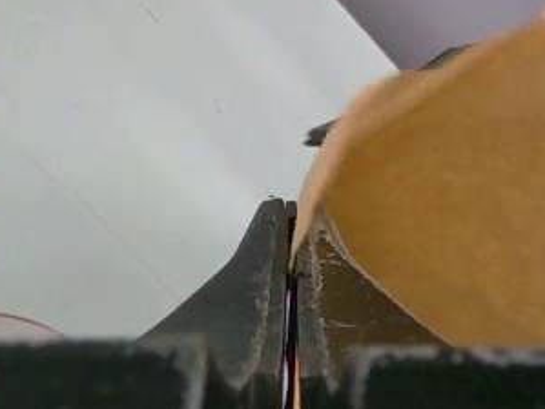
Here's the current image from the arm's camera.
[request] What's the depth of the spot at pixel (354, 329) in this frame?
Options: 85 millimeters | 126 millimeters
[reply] 85 millimeters
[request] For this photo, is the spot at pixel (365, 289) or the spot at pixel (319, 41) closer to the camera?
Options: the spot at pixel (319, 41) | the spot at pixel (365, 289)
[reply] the spot at pixel (365, 289)
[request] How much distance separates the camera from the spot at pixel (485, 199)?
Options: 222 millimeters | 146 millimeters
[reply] 146 millimeters
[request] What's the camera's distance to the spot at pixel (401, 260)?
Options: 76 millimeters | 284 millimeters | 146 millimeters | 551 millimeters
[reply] 146 millimeters
